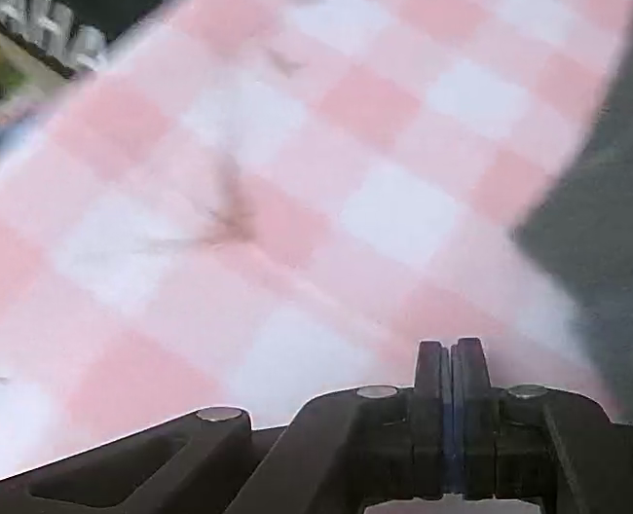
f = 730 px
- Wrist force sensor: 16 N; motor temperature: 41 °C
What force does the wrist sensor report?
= 16 N.
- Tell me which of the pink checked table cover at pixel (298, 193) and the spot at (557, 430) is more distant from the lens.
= pink checked table cover at pixel (298, 193)
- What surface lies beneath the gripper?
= A checked cloth.
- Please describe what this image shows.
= A dark robotic gripper with its jaws close together is positioned above a pink and white checked cloth, with dark areas visible beyond the cloth's edges.
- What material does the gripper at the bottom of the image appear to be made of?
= The gripper appears to be made mostly of dark plastic.
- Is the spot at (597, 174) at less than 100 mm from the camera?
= no
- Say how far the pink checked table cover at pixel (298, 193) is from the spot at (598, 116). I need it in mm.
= 102
